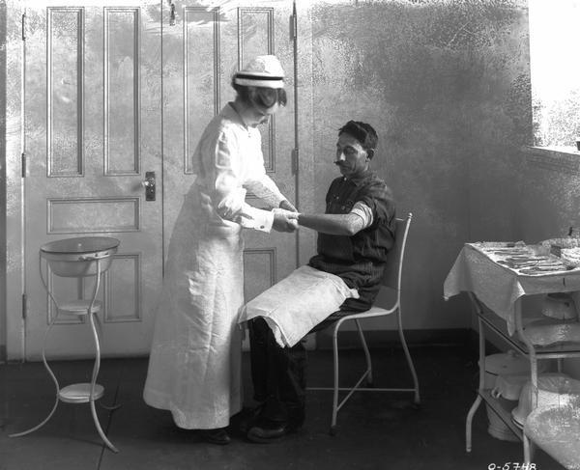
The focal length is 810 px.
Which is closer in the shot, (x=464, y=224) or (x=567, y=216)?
(x=567, y=216)

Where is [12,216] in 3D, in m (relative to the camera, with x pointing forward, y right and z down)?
(4.64, -1.59, -0.10)

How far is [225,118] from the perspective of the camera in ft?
11.2

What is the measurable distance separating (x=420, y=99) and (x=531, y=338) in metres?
2.23

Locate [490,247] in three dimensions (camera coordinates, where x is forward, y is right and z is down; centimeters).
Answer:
(341, 84, 5)

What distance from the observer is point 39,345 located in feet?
15.5

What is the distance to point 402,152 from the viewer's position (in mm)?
4879

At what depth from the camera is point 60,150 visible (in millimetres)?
4676

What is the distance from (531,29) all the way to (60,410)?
118 inches

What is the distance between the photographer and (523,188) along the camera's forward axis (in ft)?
14.0

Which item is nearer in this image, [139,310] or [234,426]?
[234,426]

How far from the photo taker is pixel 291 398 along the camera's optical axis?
3512 millimetres

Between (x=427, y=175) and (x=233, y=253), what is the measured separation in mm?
1809

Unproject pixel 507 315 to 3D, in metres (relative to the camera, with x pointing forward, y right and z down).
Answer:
(2.89, 0.77, 0.28)

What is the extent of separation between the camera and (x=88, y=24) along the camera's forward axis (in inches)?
183

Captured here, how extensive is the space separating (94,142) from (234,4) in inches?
44.8

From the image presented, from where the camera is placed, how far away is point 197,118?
474 cm

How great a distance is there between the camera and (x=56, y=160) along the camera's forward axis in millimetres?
4680

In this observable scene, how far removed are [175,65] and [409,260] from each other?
1811 millimetres

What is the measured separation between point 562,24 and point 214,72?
194 centimetres
